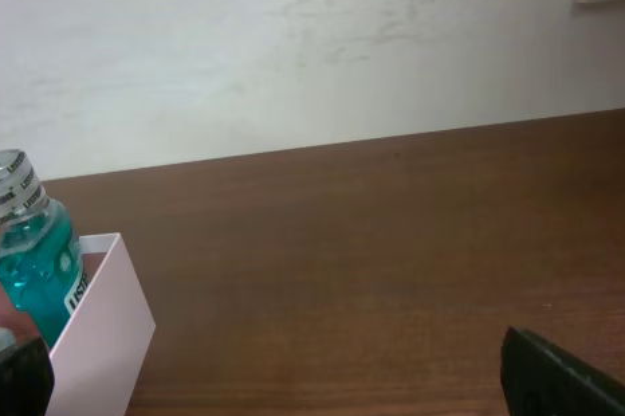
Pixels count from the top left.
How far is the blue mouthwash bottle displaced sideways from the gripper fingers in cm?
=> 11.7 left
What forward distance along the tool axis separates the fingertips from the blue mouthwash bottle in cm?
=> 12.1
